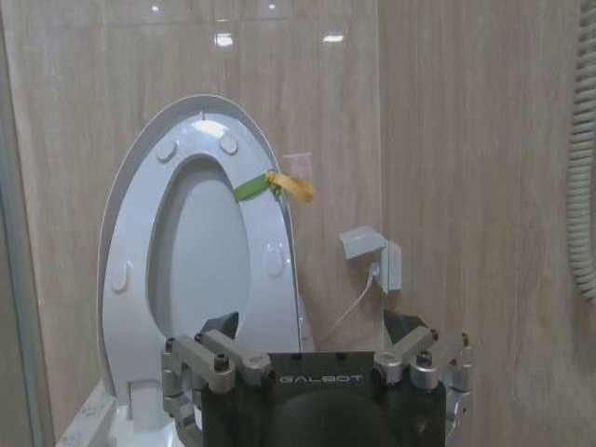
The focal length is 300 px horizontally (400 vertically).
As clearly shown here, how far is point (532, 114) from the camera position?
37.7 centimetres

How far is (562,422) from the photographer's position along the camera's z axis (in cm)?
35.6

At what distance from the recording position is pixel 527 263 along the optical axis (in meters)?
0.40

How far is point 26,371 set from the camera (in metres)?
0.88

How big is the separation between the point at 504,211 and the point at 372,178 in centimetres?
52.2

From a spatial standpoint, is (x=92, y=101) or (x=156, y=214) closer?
(x=156, y=214)

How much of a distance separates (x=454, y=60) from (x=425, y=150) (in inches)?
6.15

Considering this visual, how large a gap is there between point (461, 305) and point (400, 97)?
0.42 meters

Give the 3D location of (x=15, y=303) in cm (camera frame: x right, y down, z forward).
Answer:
(-81.4, 15.8, 85.5)

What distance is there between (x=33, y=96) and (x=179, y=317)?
68.2 cm

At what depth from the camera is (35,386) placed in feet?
2.91

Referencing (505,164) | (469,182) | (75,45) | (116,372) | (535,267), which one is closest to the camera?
(535,267)

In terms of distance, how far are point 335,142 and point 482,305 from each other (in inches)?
21.92

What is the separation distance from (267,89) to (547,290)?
75.1 cm

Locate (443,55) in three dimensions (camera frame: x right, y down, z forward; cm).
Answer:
(27.1, -24.7, 56.6)

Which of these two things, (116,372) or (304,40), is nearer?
(116,372)

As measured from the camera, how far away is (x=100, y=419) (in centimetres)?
59.1

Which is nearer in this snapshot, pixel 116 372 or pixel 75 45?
pixel 116 372

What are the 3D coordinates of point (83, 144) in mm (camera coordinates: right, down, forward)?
(-626, -183, 861)

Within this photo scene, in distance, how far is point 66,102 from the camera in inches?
33.30

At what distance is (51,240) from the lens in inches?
34.49

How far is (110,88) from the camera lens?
84.9cm

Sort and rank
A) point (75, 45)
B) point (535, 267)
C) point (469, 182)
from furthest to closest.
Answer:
point (75, 45) > point (469, 182) > point (535, 267)
